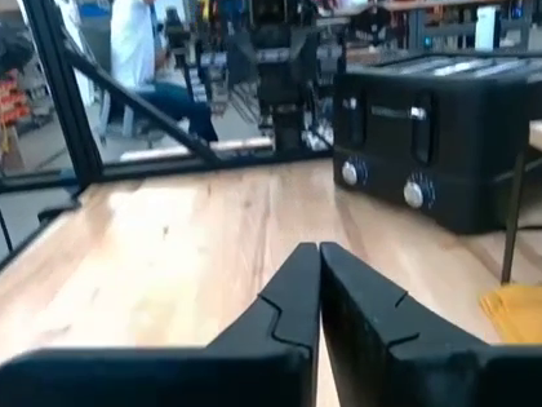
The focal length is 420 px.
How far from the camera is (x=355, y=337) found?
0.071 metres

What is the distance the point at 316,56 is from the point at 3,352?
1.424 feet

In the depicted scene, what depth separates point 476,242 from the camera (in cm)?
42.0

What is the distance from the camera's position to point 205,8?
1.624ft

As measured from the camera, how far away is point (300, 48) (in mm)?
486

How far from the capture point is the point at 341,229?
47.2 centimetres

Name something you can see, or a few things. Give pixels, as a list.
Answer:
- white shirt [141,38]

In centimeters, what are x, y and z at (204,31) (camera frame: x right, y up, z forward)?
(-8.0, 20.7, 49.8)

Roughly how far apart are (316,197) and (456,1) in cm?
345.0

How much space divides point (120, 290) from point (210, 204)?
0.191m

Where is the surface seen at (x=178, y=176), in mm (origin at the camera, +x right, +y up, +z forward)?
(-150, 45, 683)

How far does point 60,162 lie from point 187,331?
1.843 feet

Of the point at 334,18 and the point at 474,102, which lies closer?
the point at 474,102

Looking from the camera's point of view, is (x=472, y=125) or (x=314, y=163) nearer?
(x=472, y=125)

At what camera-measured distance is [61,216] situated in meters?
0.583

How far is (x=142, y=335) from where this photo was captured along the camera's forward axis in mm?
347

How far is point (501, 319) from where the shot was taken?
12.35 inches

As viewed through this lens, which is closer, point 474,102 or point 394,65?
point 474,102
